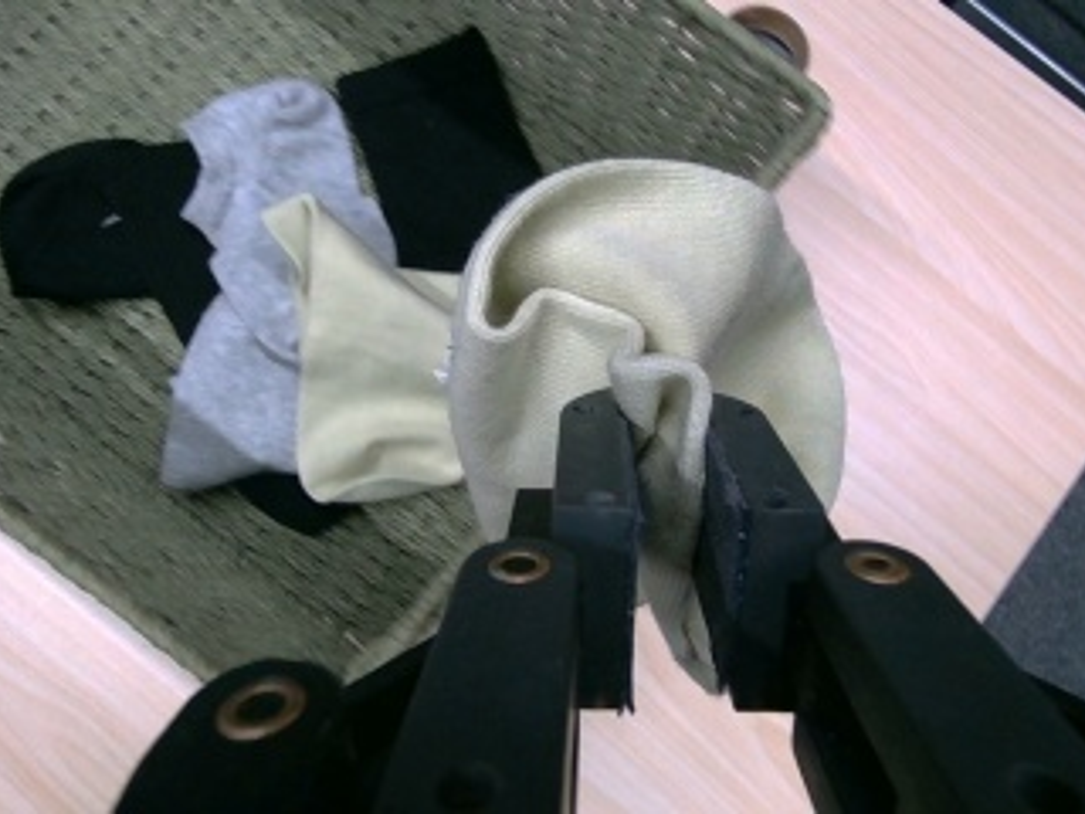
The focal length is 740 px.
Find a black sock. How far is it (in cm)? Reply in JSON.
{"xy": [425, 106], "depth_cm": 34.3}
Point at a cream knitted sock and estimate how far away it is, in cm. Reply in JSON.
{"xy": [639, 293], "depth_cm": 11.4}
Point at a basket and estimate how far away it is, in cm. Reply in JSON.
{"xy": [11, 79], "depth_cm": 34.0}
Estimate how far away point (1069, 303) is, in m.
0.364
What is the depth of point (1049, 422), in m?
0.355
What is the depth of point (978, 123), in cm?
37.3
